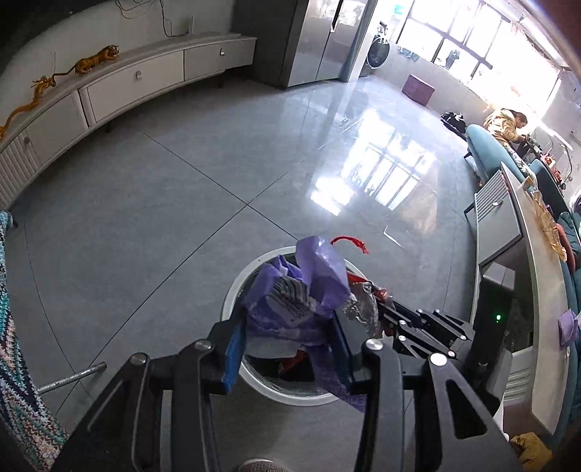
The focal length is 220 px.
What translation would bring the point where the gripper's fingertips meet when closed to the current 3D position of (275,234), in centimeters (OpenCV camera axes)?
(-3.8, -6.8, 55.9)

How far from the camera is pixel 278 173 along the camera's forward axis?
2.743ft

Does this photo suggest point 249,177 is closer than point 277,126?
Yes

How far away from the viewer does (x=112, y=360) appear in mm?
392

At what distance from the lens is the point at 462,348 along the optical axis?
14.7cm

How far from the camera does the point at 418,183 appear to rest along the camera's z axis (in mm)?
1040

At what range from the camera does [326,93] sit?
1450 millimetres

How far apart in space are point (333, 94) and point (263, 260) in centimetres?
172.2

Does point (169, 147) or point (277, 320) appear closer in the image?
point (277, 320)

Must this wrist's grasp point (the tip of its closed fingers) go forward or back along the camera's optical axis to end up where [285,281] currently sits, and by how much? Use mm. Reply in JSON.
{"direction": "back", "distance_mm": 28}

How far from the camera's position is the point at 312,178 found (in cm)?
85.7

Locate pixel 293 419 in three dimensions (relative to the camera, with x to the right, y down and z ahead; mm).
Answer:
(16, 431, 426)

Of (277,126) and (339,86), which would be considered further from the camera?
(339,86)

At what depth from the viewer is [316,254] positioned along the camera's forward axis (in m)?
0.108

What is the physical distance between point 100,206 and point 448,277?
1.413 m

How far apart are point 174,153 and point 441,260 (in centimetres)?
121.9

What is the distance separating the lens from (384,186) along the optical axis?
94.0 cm

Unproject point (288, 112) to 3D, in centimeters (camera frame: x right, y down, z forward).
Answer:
(0.4, -76.9, 113.2)

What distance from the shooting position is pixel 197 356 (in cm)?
7.0

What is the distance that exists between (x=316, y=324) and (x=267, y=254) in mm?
248

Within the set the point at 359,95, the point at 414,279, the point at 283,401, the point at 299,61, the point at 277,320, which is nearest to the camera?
the point at 277,320

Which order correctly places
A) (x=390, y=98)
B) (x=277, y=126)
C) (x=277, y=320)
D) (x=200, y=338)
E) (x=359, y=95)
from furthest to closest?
(x=390, y=98), (x=359, y=95), (x=277, y=126), (x=200, y=338), (x=277, y=320)

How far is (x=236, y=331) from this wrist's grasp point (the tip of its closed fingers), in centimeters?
4.6

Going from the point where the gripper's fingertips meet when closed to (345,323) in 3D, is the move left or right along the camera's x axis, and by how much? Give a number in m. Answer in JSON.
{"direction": "right", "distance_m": 0.026}

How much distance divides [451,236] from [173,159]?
131.5cm

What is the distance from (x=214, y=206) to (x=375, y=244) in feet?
1.860

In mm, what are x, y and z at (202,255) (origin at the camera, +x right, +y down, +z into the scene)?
(-241, 31, 605)
